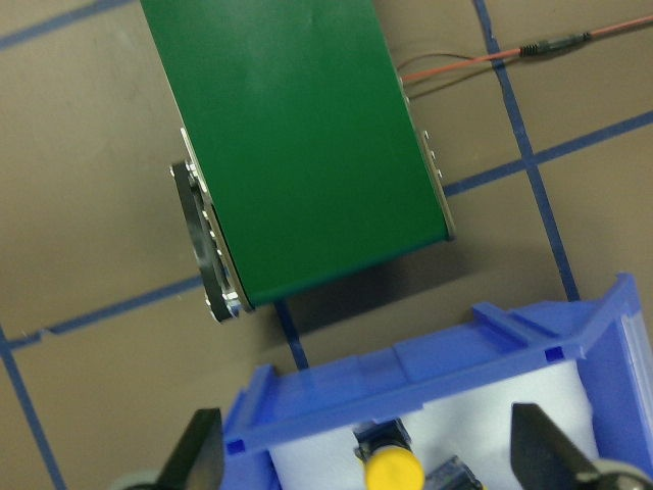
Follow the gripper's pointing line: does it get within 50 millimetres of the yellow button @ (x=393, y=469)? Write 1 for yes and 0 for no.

0

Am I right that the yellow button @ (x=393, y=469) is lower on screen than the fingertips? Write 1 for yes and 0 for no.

1.

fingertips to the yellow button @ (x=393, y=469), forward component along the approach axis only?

~13.1 centimetres.

